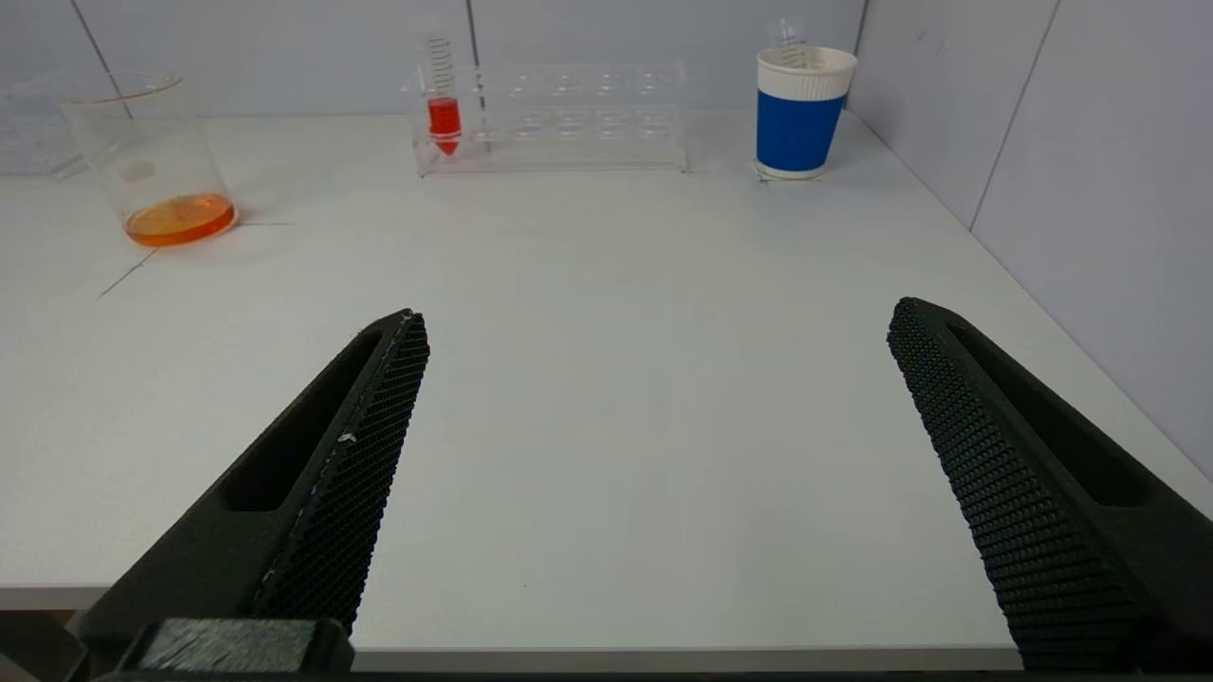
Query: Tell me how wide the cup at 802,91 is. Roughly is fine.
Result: 6 cm.
